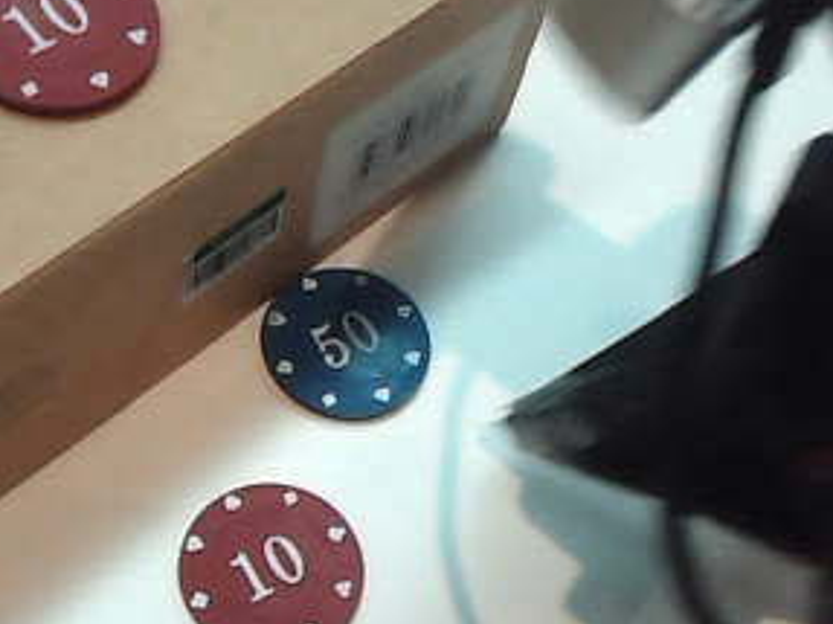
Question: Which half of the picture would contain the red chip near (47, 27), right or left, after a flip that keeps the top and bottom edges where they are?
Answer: right

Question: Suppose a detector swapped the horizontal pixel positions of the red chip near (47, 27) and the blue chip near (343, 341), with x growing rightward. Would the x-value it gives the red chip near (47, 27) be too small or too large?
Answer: too large

